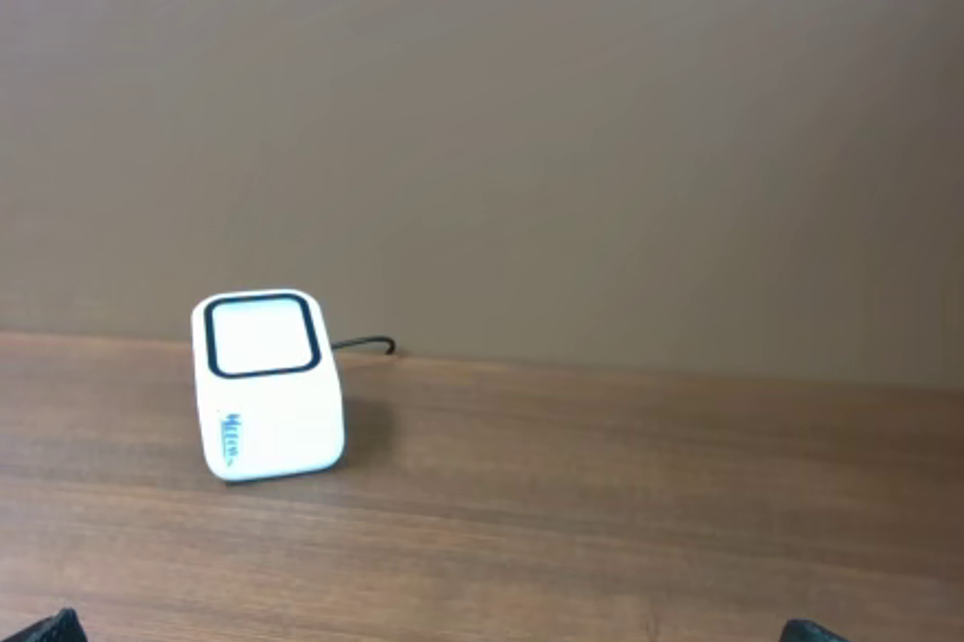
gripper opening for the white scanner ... 8.7 centimeters
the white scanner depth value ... 46.9 centimeters
